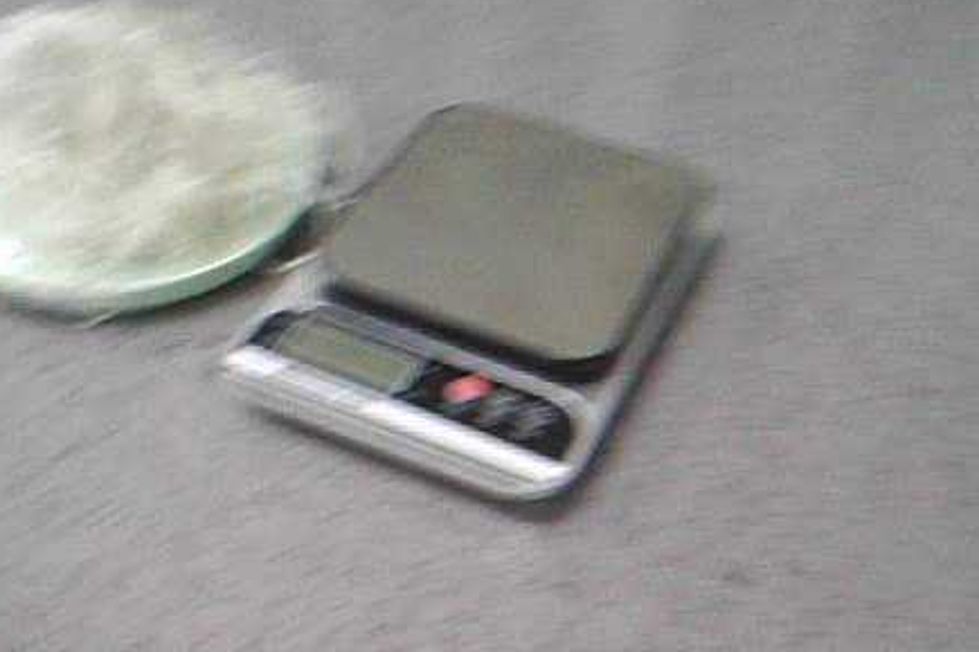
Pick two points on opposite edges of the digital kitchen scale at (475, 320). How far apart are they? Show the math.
True size ≈ 14.1 cm
Edges: (350, 212), (635, 380)
Size in the image = sqrt((635 - 350)^2 + (380 - 212)^2) = 331 px
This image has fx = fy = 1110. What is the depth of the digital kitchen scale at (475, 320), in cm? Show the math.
Distance = focal length * true size / size in the image = 1110 * 14.1 / 331 = 47.3 cm
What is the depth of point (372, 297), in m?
0.445
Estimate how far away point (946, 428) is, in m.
0.455
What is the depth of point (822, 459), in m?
0.440
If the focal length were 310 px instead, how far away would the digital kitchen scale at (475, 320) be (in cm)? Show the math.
Distance = focal length * true size / size in the image = 310 * 14.1 / 331 = 13.2 cm
